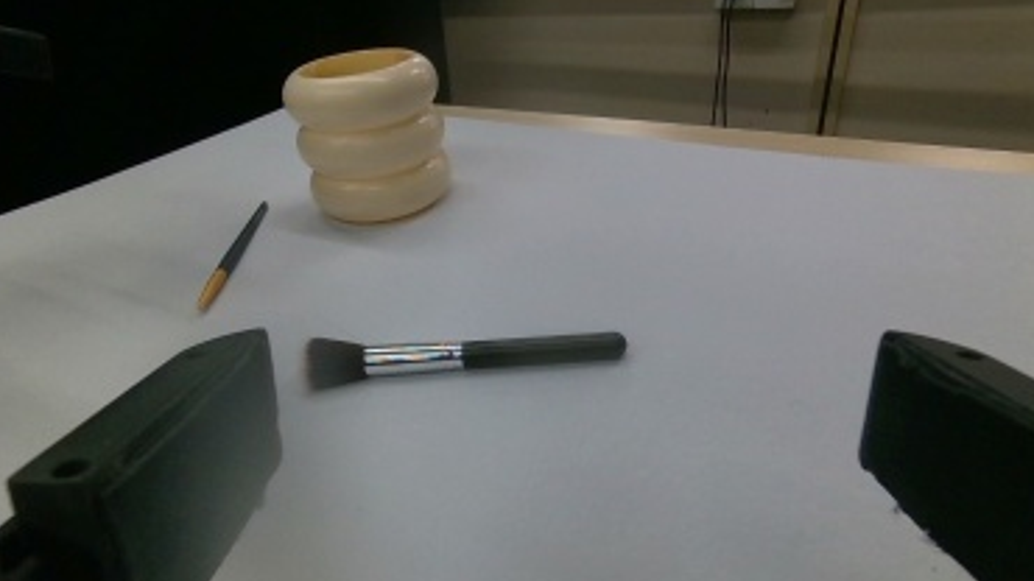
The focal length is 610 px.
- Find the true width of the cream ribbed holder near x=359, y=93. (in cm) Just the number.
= 9.6
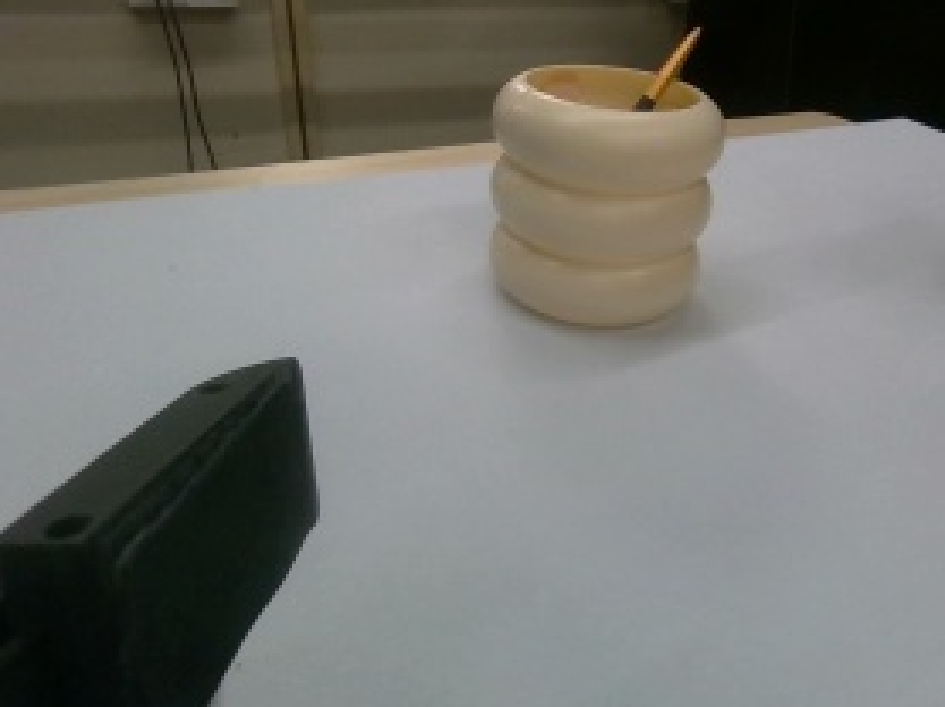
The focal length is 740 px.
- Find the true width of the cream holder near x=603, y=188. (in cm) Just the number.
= 9.4
